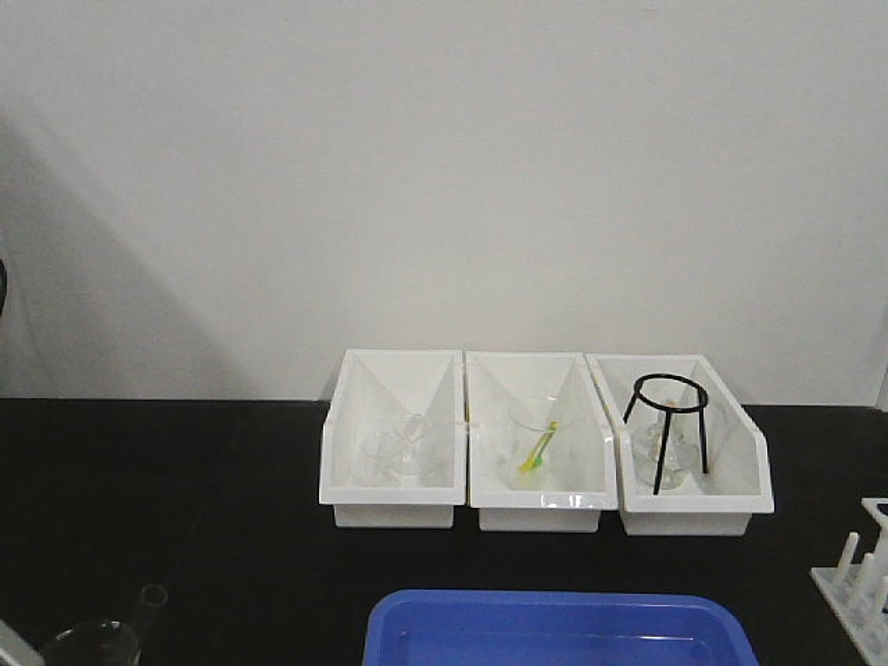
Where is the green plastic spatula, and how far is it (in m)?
(536, 458), 0.831 m
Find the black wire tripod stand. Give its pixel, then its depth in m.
(636, 397), 0.890 m
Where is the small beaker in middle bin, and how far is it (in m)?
(529, 416), 0.905 m
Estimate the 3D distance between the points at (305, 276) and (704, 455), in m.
0.56
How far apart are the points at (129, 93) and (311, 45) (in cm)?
23.3
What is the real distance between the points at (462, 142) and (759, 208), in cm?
39.4
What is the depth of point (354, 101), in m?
0.83
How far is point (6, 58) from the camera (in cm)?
81.1
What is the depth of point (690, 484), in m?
0.83
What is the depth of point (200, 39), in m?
0.81
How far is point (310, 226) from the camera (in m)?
0.89
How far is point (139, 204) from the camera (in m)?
0.89
